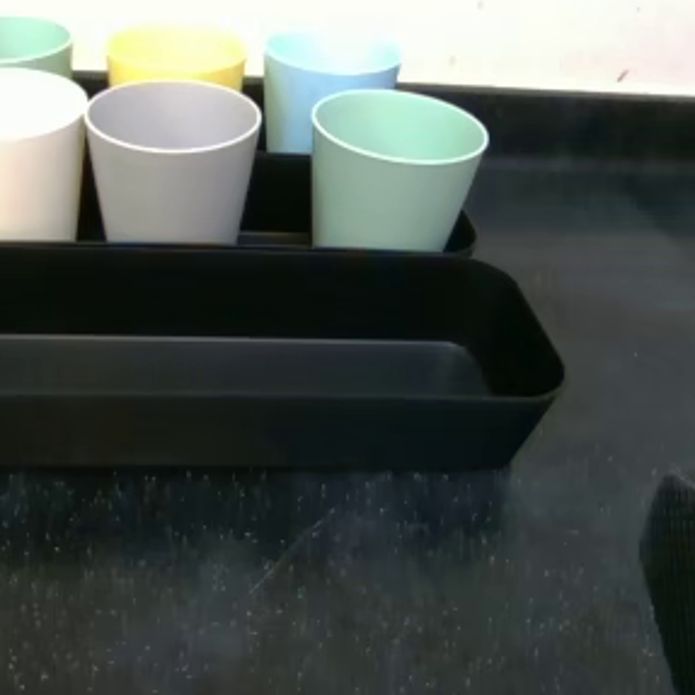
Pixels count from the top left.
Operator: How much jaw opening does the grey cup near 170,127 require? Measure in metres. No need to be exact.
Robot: Approx. 0.07 m
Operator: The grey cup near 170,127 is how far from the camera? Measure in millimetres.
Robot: Approx. 368 mm
